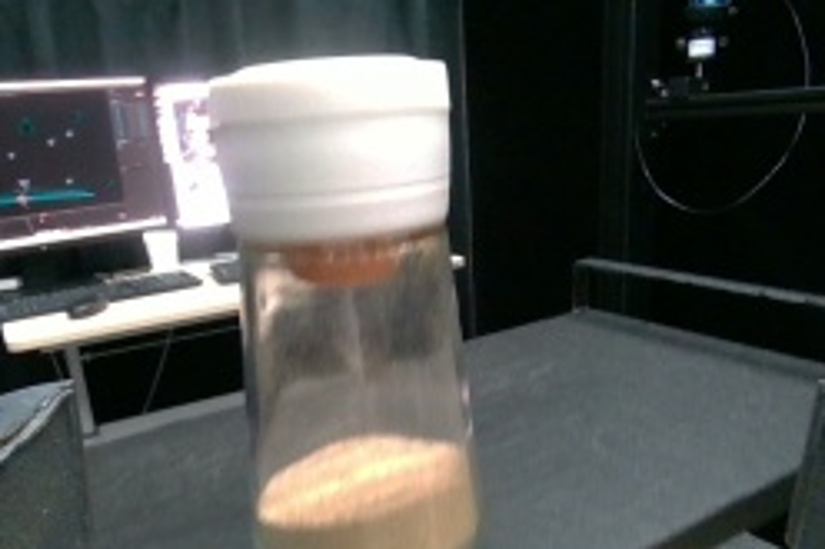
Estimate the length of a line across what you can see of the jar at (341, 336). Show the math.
Physical size ≈ 5.3 cm
Edges: (245, 343), (457, 328)
Apparent size = sqrt((457 - 245)^2 + (343 - 328)^2) = 213 px
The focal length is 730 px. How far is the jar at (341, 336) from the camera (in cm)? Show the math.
Depth = focal length * physical size / apparent size = 730 * 5.3 / 213 = 18.2 cm
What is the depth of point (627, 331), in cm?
38.9
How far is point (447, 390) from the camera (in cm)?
18.0
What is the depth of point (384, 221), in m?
0.16
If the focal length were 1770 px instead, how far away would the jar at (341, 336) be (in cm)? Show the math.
Depth = focal length * physical size / apparent size = 1770 * 5.3 / 213 = 44.0 cm
